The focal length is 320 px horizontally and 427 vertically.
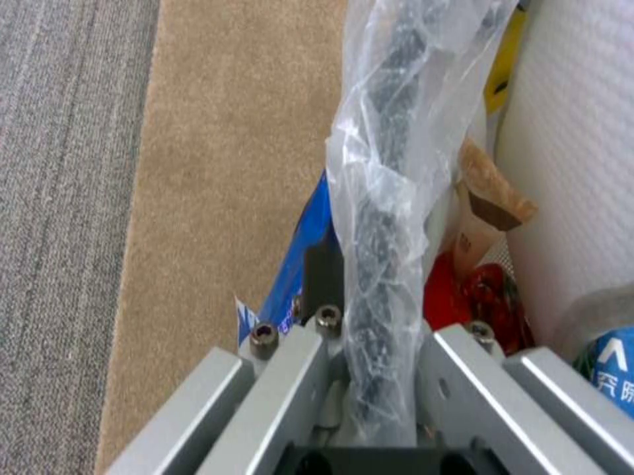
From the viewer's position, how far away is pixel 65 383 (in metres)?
0.365

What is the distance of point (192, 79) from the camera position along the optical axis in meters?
0.516

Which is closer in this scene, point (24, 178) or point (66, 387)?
point (66, 387)

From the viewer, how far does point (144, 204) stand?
0.440 metres

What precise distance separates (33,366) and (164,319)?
0.143 metres

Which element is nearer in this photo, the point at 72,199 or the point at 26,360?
the point at 26,360

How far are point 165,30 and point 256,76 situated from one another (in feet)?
0.535

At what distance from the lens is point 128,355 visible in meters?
0.379

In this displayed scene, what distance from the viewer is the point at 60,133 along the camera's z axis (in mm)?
449

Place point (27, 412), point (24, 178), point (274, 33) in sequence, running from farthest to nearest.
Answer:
point (274, 33) → point (24, 178) → point (27, 412)

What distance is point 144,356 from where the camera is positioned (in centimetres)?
38.2

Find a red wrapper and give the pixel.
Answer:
[475,296]

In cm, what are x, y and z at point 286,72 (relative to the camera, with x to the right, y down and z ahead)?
(-5.0, -21.6, 55.7)

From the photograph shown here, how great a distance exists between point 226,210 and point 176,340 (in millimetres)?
147

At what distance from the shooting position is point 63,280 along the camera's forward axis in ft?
1.300

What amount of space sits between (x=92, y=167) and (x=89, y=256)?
0.100m

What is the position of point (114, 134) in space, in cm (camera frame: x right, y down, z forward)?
(-29.2, -11.4, 46.5)

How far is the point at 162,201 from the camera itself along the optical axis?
44.6 centimetres
